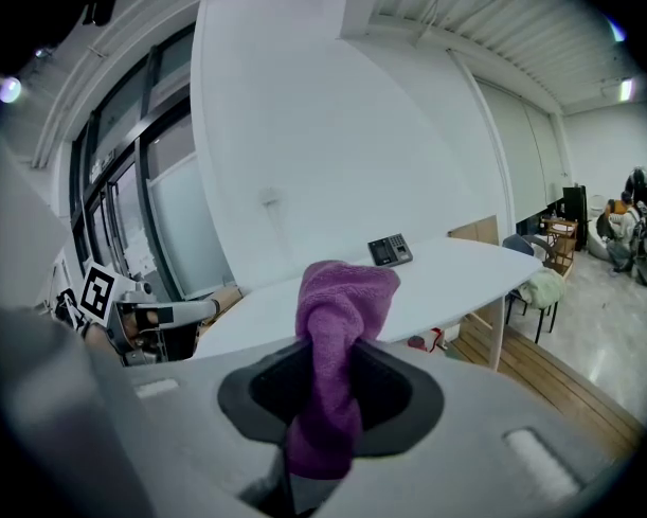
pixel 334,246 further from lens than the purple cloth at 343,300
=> yes
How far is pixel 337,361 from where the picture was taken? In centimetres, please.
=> approximately 9.0 cm
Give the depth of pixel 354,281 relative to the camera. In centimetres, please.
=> approximately 11.1 cm
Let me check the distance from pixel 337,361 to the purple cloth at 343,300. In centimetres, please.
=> approximately 4.0 cm
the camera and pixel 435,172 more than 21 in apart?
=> yes
